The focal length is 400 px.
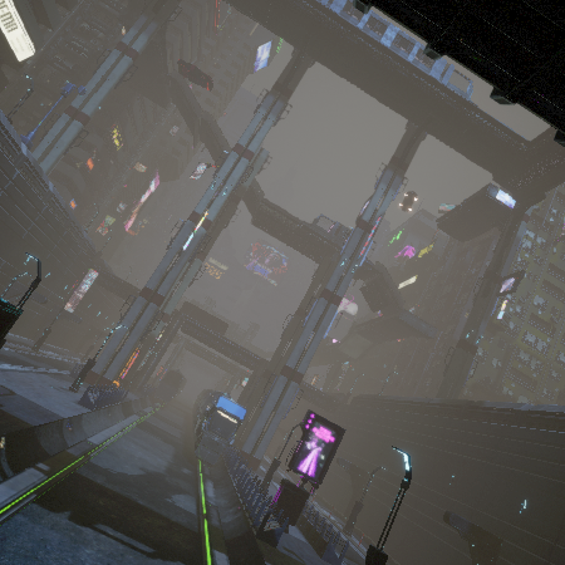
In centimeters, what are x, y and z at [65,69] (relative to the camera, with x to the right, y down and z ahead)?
(-2835, -2738, 5465)

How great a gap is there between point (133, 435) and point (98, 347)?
51487 millimetres

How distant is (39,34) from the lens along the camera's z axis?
4255 cm

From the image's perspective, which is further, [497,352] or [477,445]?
[497,352]

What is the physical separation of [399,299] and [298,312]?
1560cm

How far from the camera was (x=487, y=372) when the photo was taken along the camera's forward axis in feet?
184

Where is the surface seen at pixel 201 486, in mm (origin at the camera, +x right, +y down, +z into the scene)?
(-5039, 12774, 23744)

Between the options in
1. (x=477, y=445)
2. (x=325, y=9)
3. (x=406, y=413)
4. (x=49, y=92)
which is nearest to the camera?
(x=477, y=445)

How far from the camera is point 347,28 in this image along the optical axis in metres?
43.0

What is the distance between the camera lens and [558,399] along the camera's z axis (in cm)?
5966

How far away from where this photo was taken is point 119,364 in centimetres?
3559

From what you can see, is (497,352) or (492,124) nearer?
(492,124)

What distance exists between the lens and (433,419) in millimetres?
34922

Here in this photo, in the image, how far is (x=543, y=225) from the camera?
209 feet

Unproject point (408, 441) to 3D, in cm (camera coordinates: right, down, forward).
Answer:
(1179, 1504, 3663)

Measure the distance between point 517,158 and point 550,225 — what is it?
2645 centimetres

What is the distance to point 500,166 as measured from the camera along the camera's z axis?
155 ft

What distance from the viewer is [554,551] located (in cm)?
1949

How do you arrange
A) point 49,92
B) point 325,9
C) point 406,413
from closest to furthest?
1. point 406,413
2. point 325,9
3. point 49,92

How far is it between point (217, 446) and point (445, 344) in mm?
42658

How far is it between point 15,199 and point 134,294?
25.0m

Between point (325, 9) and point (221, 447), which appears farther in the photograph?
point (325, 9)

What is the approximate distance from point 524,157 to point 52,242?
1993 inches
